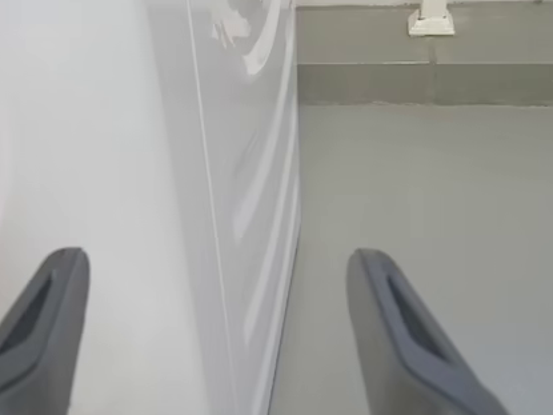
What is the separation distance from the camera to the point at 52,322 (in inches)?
3.16

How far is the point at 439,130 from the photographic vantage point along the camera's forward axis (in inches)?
37.55

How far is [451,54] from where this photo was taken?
95.0 centimetres

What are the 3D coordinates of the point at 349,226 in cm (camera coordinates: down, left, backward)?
(2.2, -8.3, -78.7)

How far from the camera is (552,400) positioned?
60.0 cm

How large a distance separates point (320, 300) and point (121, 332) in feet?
1.303

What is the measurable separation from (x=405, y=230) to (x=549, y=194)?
18.8 cm

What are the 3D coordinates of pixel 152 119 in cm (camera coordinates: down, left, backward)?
(-3.3, 4.7, -24.1)

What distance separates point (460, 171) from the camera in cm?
87.0

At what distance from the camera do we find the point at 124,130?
0.802 ft

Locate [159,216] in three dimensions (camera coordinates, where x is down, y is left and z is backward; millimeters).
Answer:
(4, 49, -269)

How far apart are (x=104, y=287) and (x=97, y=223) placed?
0.125ft

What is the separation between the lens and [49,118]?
0.246 metres

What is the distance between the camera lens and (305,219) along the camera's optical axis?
80.3 cm

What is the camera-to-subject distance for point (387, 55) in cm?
95.5

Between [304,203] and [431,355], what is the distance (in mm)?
747

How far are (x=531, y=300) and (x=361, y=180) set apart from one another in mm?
255

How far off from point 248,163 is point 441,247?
0.415 m
